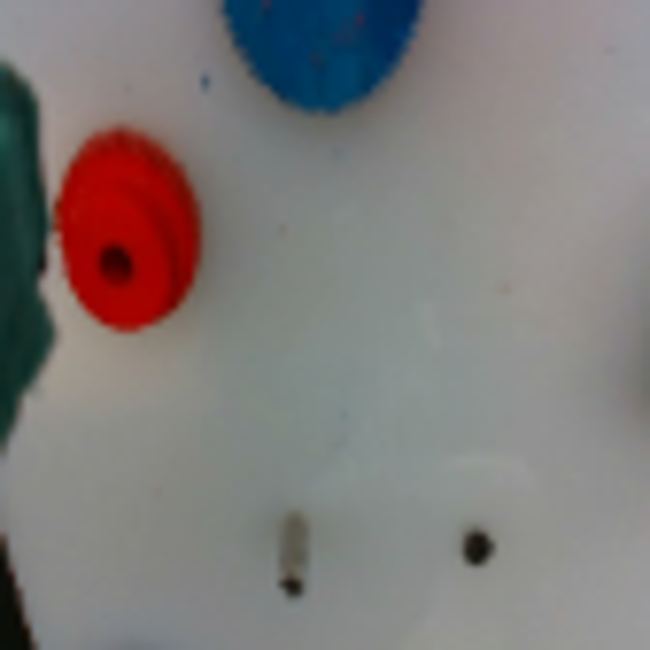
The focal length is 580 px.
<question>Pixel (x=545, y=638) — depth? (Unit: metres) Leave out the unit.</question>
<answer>0.326</answer>
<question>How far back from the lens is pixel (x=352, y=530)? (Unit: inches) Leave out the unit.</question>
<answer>12.5</answer>
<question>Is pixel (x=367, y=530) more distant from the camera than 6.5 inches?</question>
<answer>yes</answer>
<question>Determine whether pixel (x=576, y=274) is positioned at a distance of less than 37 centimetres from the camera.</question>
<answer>yes</answer>
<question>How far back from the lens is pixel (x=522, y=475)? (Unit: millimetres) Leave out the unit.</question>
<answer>289</answer>
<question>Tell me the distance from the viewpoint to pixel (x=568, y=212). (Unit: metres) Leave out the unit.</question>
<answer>0.243</answer>
